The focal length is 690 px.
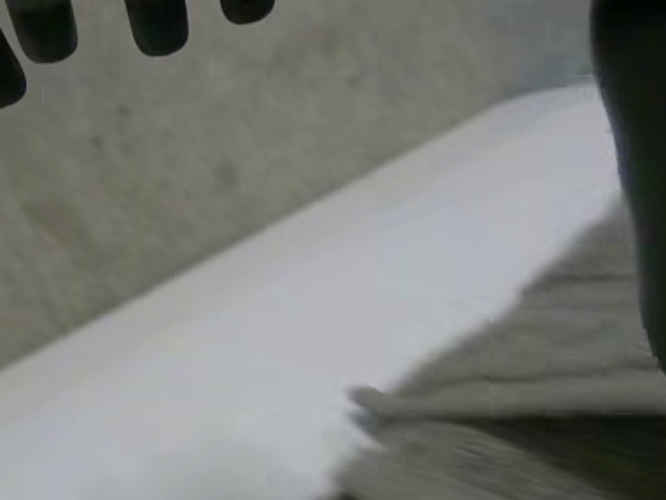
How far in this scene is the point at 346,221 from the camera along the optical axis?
0.680 m

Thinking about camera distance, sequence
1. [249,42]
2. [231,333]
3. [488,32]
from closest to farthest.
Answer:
[231,333] → [249,42] → [488,32]

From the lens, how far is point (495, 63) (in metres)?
0.951

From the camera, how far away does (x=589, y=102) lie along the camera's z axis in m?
0.850

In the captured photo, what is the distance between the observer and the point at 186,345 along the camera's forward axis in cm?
50.5

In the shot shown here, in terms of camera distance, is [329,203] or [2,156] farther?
[329,203]

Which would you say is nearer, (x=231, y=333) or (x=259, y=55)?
(x=231, y=333)

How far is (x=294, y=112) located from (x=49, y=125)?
0.267 meters

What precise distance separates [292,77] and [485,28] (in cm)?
31.8

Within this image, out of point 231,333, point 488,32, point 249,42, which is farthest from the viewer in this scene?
point 488,32

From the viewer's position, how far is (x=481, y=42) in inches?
36.71

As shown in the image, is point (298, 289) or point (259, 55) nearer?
point (298, 289)

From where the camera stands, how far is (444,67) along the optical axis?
0.896 metres

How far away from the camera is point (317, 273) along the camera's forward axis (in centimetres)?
57.5

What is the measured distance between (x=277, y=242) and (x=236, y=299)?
4.92 inches

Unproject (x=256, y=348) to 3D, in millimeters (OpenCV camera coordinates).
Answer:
(-54, 69, 473)

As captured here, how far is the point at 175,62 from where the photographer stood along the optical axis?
67.4 centimetres

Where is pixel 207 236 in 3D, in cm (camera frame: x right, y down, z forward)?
(-13.0, -1.3, 70.1)

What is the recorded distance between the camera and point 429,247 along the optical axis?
55.5 centimetres

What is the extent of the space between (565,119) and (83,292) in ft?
1.830

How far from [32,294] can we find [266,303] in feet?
0.741

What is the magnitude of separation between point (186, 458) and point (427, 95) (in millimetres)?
631

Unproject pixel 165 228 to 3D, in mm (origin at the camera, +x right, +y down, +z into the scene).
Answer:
(-168, -22, 674)
